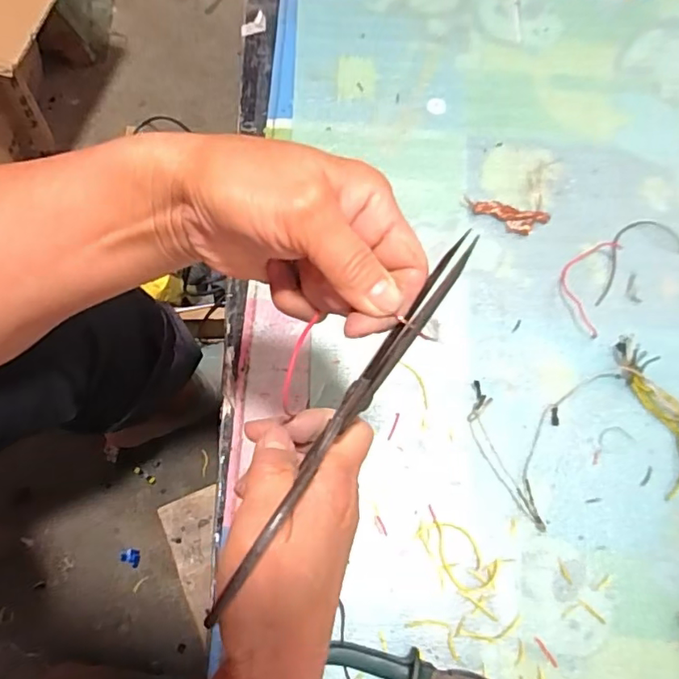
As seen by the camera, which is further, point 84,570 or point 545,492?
point 84,570

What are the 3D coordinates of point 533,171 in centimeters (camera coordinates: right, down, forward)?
(19.3, -16.6, 56.5)

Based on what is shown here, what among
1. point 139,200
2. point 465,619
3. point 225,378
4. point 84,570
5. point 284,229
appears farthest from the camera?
point 84,570

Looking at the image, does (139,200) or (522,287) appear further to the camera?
(522,287)

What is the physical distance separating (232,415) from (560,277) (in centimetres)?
33.2

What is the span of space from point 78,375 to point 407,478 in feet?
0.870

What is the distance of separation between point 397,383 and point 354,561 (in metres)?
0.154

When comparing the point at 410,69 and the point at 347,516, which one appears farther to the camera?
the point at 410,69

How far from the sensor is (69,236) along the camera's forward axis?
25.3 centimetres

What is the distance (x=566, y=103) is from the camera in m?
0.600

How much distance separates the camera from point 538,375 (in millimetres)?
495

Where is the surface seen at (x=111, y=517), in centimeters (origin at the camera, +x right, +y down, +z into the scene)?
(-30.3, 23.6, 71.2)

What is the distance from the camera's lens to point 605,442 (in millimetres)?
474

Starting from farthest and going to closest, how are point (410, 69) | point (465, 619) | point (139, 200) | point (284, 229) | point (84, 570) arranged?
point (84, 570) → point (410, 69) → point (465, 619) → point (139, 200) → point (284, 229)

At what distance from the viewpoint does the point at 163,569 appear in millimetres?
690

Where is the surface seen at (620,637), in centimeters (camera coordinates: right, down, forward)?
(22.1, 23.6, 42.2)

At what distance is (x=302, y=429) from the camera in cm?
28.1

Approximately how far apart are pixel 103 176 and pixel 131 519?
0.586 meters

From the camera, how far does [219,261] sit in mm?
258

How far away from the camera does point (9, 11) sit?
61.2 centimetres

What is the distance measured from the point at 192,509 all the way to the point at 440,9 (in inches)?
23.39

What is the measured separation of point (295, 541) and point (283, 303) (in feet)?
0.361

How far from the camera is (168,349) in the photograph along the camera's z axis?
520 millimetres
